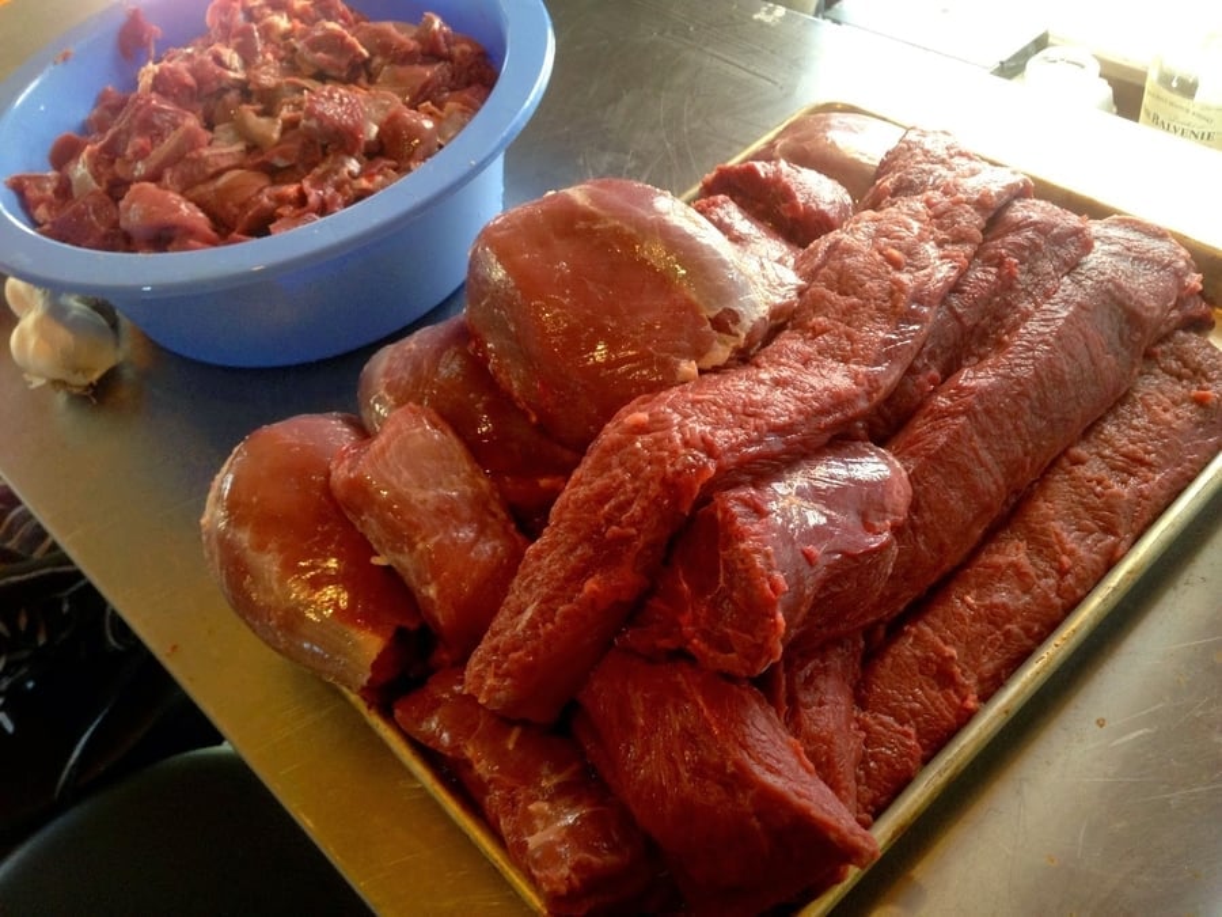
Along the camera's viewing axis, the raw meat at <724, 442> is 59.7 centimetres out.
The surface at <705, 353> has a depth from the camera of 64.6 centimetres.
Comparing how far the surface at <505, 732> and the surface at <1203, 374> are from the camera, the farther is the surface at <1203, 374>.
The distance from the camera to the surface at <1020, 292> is 71.4 centimetres.
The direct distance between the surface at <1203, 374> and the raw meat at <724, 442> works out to 29.8 centimetres.
